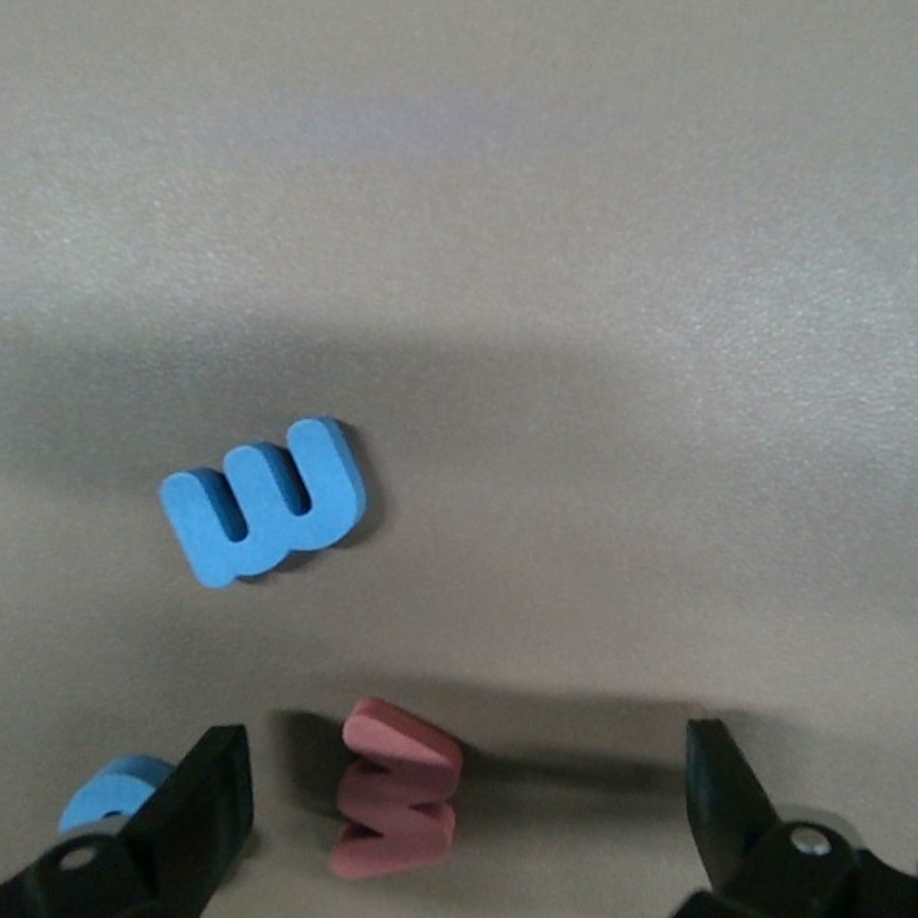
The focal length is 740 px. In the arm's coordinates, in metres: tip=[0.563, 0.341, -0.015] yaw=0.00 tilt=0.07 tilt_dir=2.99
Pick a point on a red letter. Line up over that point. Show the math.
Red letter: at (396, 788)
Where the gripper would land: (469, 731)
Gap right in the image ≈ -0.012 m
Gap up in the image ≈ -0.004 m
Image right, in the arm's axes = (cos(yaw), sin(yaw)) = (cos(0.00), sin(0.00)) = (1.000, 0.000)
Image up, in the arm's axes = (-sin(yaw), cos(yaw)) = (0.000, 1.000)
Move = gap right * image right + gap up * image up = -0.012 * (1.000, 0.000) + (-0.004) * (0.000, 1.000) = (-0.012, -0.004) m
Goal = tip + move = (0.563, 0.341) + (-0.012, -0.004) = (0.551, 0.337) m
Length of the move = sqrt((-0.012)^2 + (-0.004)^2) = 0.013 m
Lined up before moving (within 0.02 m)? 0.013 < 0.02, so yes
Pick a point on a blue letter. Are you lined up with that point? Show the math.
Blue letter: at (268, 502)
Where the gripper would land: (469, 731)
Gap right in the image ≈ -0.035 m
Gap up in the image ≈ 0.055 m
Image right, in the arm's axes = (cos(yaw), sin(yaw)) = (cos(0.00), sin(0.00)) = (1.000, 0.000)
Image up, in the arm's axes = (-sin(yaw), cos(yaw)) = (0.000, 1.000)
Move = gap right * image right + gap up * image up = -0.035 * (1.000, 0.000) + 0.055 * (0.000, 1.000) = (-0.035, 0.055) m
Goal = tip + move = (0.563, 0.341) + (-0.035, 0.055) = (0.528, 0.396) m
Length of the move = sqrt((-0.035)^2 + 0.055^2) = 0.065 m
Lined up (within 0.02 m)? 0.065 >= 0.02, so no
